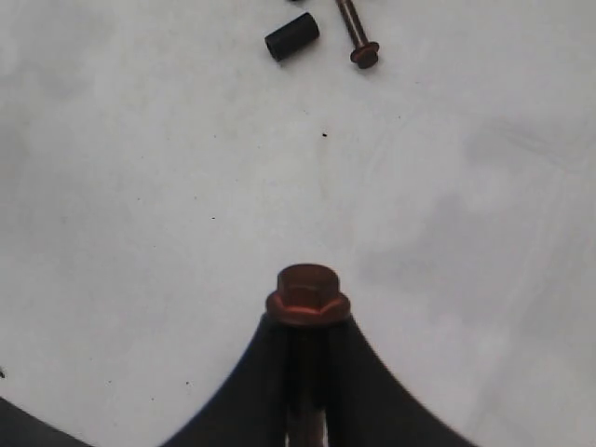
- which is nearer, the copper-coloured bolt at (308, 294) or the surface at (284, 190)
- The copper-coloured bolt at (308, 294)
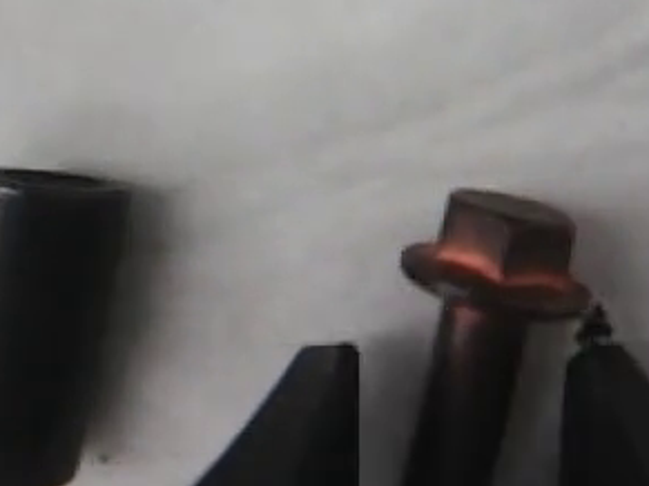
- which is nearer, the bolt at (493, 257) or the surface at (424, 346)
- The bolt at (493, 257)
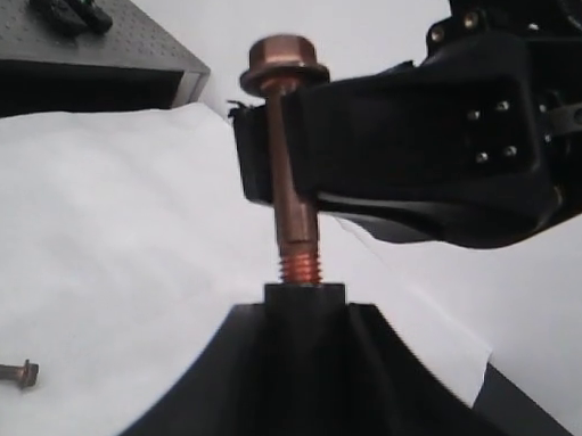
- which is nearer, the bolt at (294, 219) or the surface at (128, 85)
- The bolt at (294, 219)
